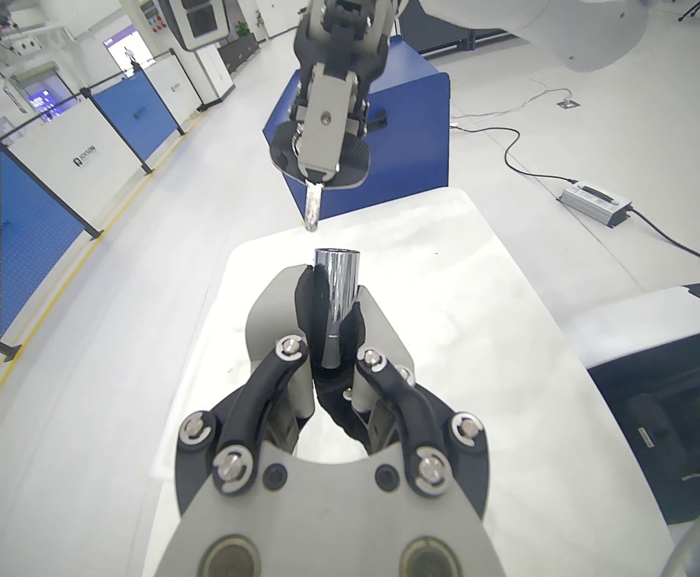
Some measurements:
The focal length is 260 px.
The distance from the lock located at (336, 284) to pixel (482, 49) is 4.60 m.
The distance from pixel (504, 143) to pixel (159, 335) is 2.52 m.
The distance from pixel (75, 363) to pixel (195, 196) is 1.80 m.
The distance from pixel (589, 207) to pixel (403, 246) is 1.24 m.
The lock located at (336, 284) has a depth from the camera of 0.11 m.
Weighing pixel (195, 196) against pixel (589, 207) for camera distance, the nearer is pixel (589, 207).
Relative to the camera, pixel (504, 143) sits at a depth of 1.71 m.
